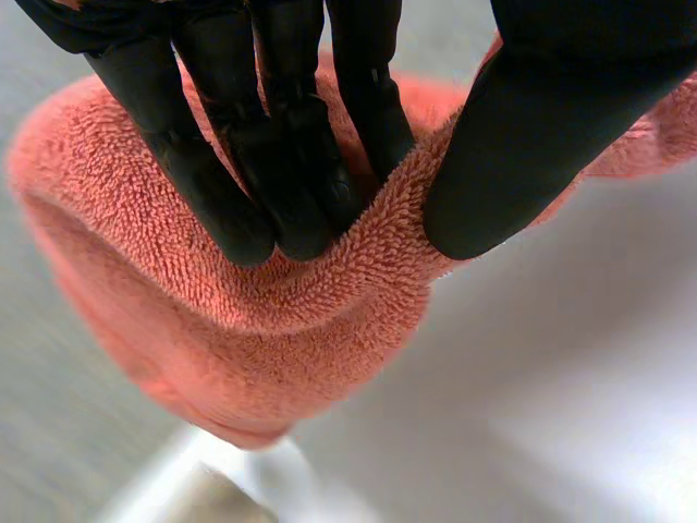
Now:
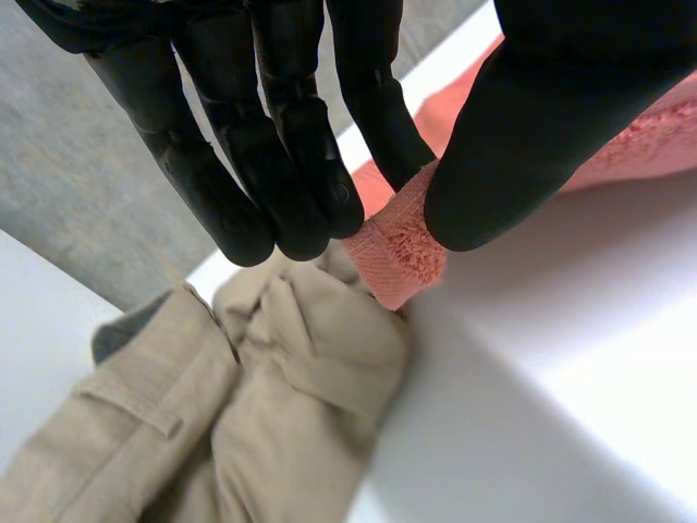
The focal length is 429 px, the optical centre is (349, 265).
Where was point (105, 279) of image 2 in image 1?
out of view
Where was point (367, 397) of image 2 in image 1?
out of view
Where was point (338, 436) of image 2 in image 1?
out of view
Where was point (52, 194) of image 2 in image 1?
out of view
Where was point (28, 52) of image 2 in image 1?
out of view
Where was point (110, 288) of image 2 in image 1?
out of view
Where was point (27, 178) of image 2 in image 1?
out of view
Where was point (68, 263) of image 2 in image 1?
out of view
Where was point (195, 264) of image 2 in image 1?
[107, 508]
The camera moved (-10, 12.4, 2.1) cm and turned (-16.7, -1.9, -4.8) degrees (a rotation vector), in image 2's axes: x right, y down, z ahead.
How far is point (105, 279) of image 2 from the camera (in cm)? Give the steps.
Same point in image 1: out of view, so can't triangulate
Depth by eye ≈ 59.9 cm
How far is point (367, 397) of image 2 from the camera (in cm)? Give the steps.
Same point in image 1: out of view, so can't triangulate
Depth by eye ≈ 22.9 cm
